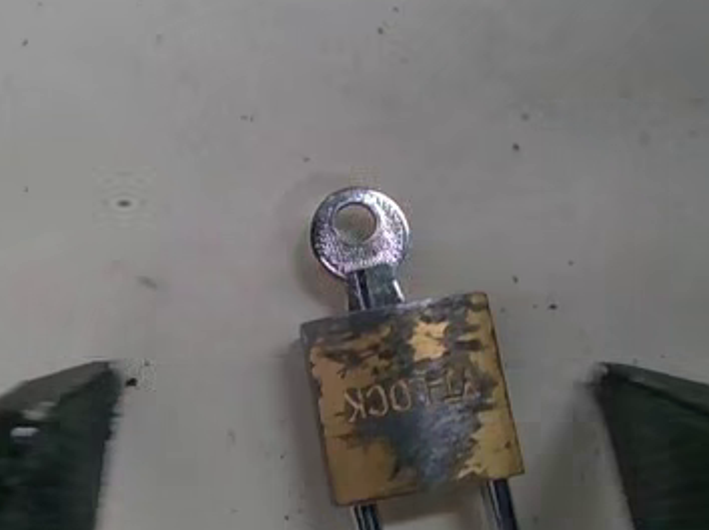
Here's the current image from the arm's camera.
20 cm: is the brass padlock near <415, 399> farther than that from the camera? (Y/N) N.
What's the length of the vector from the spot at pixel <525, 177> to the spot at pixel <553, 349> in centimeters? 2.4
What's the distance to the key near <361, 241> from the camera position in centimeters? 10.7
In this image, is the spot at pixel <45, 77> over 22 cm away from the camera? (Y/N) N.
What's the z-distance of the spot at pixel <433, 159> from the camera in centimeters? 11.1
Depth reading at the spot at pixel <283, 141> in centimeters? 11.1
